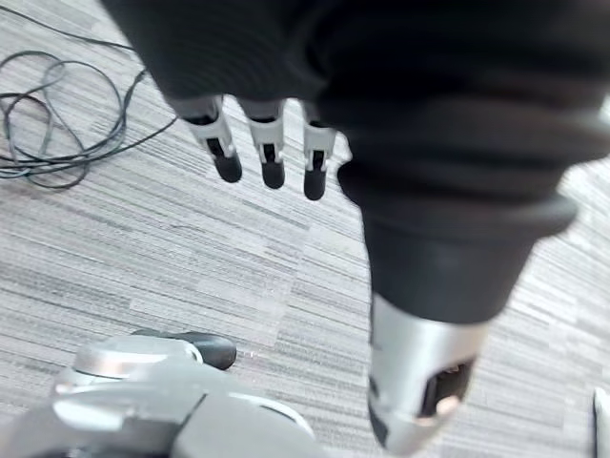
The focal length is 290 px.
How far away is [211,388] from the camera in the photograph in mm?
164

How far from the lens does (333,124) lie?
60 mm

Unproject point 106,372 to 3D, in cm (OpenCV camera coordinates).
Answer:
(-16.9, 11.1, 23.5)

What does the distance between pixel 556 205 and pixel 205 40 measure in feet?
0.251

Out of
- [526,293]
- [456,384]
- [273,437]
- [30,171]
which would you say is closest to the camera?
[456,384]

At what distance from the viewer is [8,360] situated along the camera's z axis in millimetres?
434

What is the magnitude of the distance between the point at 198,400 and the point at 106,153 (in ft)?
1.916

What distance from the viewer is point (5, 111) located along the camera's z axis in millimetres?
497

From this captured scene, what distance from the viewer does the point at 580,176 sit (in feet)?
3.378

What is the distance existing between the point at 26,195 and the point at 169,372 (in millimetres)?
510

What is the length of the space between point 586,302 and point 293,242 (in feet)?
3.351

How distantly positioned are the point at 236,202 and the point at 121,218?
0.210 m

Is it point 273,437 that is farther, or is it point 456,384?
point 273,437

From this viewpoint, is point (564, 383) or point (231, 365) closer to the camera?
point (231, 365)

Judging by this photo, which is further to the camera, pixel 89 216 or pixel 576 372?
pixel 576 372

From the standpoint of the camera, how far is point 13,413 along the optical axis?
0.425 m

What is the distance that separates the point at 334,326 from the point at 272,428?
53.0 cm

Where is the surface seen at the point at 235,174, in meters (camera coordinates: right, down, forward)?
(-0.047, -0.039, 0.177)

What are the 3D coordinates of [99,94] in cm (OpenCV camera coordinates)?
(-41.7, -27.9, 56.2)

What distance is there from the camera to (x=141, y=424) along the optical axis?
0.108 meters

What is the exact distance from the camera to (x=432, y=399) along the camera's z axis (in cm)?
6.2

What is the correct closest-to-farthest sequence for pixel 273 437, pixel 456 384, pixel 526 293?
pixel 456 384
pixel 273 437
pixel 526 293

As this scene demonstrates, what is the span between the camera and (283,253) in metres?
0.619
